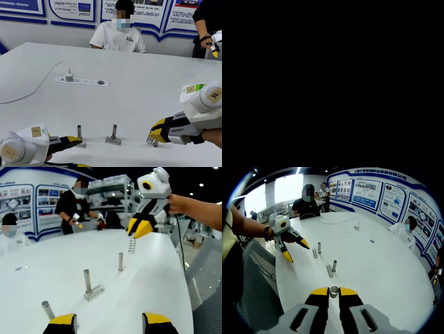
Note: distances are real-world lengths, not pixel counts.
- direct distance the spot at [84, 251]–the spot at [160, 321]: 51.0 cm
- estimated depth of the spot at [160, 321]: 7.3 cm
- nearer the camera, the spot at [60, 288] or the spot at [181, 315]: the spot at [181, 315]
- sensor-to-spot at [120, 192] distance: 342.8 cm
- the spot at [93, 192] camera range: 281.4 cm
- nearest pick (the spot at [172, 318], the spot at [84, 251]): the spot at [172, 318]
